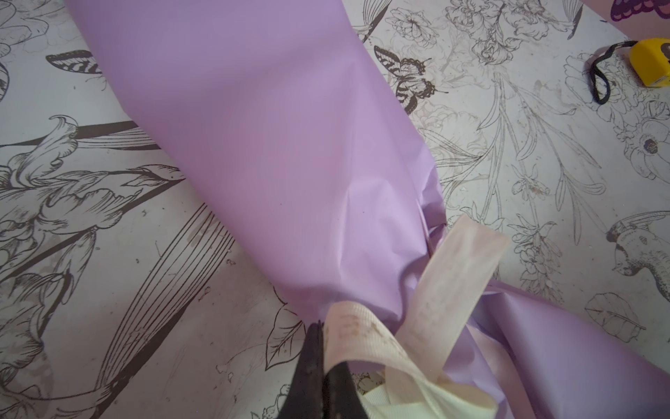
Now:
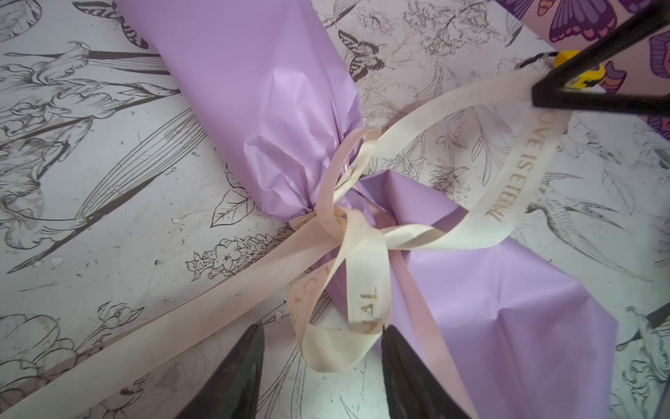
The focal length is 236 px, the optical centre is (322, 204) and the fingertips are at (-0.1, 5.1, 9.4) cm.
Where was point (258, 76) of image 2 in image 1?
[328, 201]
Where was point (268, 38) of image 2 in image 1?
[333, 136]
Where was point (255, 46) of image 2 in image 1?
[317, 152]
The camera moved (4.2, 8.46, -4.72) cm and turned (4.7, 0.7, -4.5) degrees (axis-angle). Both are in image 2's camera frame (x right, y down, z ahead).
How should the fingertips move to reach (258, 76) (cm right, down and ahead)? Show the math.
In image 1: (328, 201)
Lens distortion: small
Without the rotation = (328, 201) rotated by (-4.7, -0.7, 4.5) degrees = (325, 221)
Shift in y = 221 - 76 = 145 px
Pixels from centre = 221 - 204 = 17 px
Depth = (focal length * move down - pixels from centre * move ahead) / shift = (236 * 8.46 - 17 * (-4.72)) / 145 = (1996.56 - (-80.24)) / 145 = 2076.8 / 145 = 14.3 cm
Right of the camera: about -3.9 cm
Down from the camera: about -7.2 cm
From the fingertips = (right, down, depth) - fingertips = (-3.9, -7.2, 14.3) - (-0.1, 5.1, 9.4) = (-3.8, -12.3, 4.9) cm
Is that point where the fingertips would close? no
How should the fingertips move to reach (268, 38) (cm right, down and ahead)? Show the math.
In image 1: (333, 136)
Lens distortion: small
Without the rotation = (333, 136) rotated by (-4.7, -0.7, 4.5) degrees = (334, 157)
Shift in y = 157 - 38 = 119 px
Pixels from centre = 157 - 204 = -47 px
Depth = (focal length * move down - pixels from centre * move ahead) / shift = (236 * 8.46 - (-47) * (-4.72)) / 119 = (1996.56 - 221.84) / 119 = 1774.72 / 119 = 14.9 cm
Right of the camera: about -3.4 cm
Down from the camera: about -9.8 cm
From the fingertips = (right, down, depth) - fingertips = (-3.4, -9.8, 14.9) - (-0.1, 5.1, 9.4) = (-3.3, -14.9, 5.5) cm
Is that point where the fingertips would close? no
